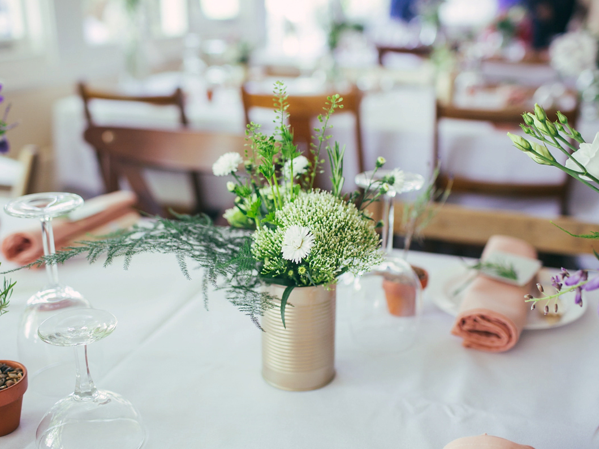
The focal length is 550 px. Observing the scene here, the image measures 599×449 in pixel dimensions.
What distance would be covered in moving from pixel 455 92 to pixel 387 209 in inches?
85.8

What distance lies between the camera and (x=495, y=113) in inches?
69.1

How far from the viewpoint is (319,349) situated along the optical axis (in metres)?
0.79

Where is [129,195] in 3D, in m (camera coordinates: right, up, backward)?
(-0.44, 0.07, -1.40)

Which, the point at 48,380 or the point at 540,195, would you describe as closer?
the point at 48,380

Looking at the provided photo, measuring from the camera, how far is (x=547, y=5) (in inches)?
210

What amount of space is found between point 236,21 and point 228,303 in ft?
16.4

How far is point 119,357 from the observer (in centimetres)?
89

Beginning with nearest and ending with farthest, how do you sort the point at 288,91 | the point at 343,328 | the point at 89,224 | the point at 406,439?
1. the point at 406,439
2. the point at 343,328
3. the point at 89,224
4. the point at 288,91

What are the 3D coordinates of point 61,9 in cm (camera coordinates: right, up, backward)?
(-144, 130, -329)

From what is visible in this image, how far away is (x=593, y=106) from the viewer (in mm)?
2469

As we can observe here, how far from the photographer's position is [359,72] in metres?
3.37

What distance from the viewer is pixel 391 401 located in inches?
31.1

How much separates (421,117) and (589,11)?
17.0 feet

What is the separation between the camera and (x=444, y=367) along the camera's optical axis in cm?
87

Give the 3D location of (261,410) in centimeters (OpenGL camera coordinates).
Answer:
(-5, -26, -76)

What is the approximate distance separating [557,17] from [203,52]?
138 inches

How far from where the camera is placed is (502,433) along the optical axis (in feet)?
2.39

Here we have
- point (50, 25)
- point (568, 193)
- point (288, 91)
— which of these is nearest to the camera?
point (568, 193)

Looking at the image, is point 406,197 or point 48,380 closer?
point 48,380

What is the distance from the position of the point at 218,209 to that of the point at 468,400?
76.7 inches

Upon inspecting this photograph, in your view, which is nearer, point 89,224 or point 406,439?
point 406,439

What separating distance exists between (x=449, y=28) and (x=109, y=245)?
6.90 metres
